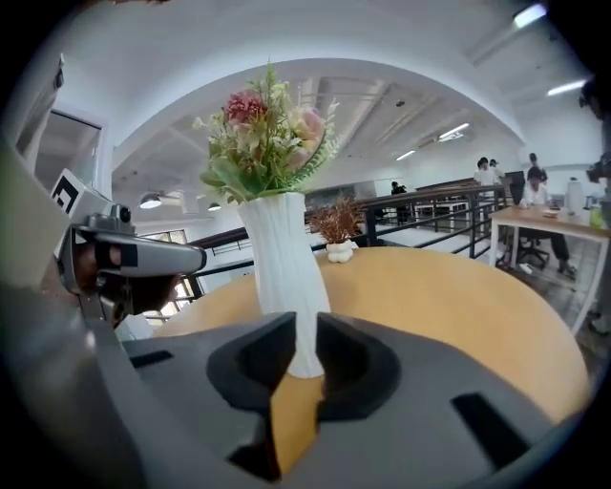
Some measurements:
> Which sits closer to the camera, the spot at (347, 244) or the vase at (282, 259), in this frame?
the vase at (282, 259)
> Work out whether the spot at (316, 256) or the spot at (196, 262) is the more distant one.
the spot at (316, 256)
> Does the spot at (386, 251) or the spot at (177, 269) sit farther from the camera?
the spot at (386, 251)
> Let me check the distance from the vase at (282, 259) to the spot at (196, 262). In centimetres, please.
approximately 8.0cm
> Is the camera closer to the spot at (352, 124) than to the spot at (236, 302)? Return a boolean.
false
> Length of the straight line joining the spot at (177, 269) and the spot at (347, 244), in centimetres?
approximately 49.9cm
